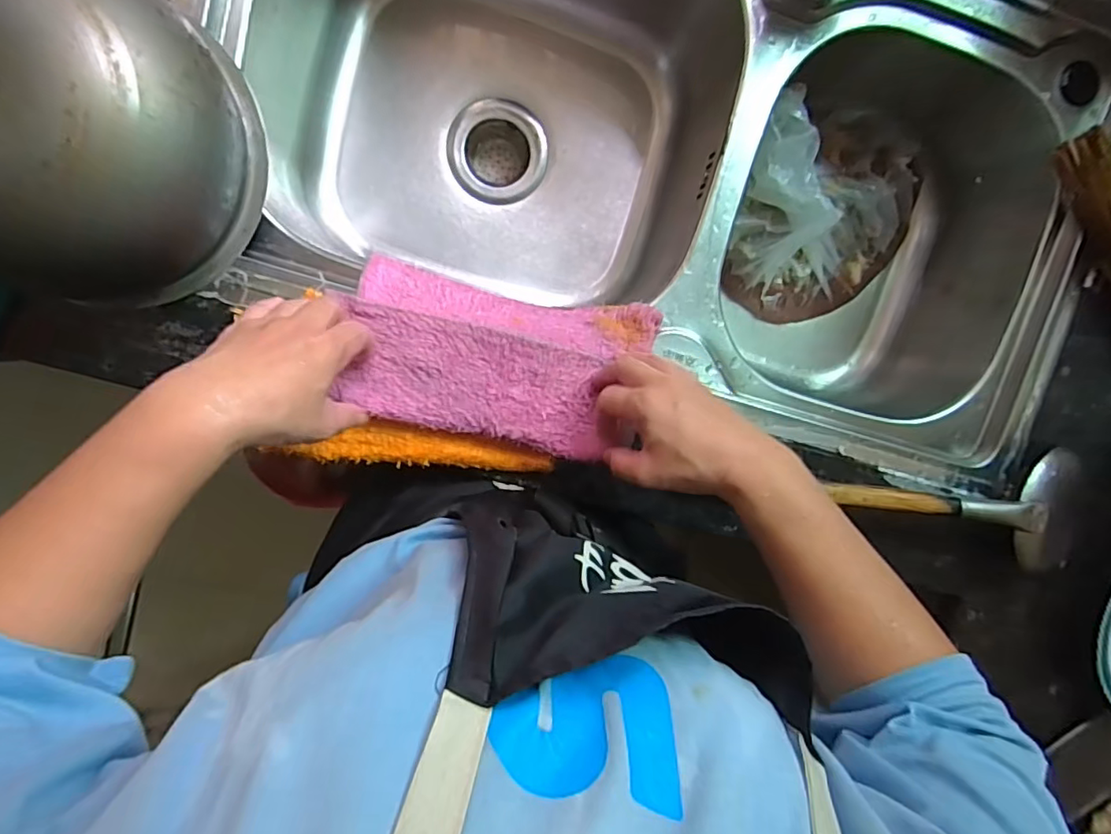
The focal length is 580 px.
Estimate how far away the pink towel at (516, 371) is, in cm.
48.2
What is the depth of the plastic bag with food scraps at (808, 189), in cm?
62.2
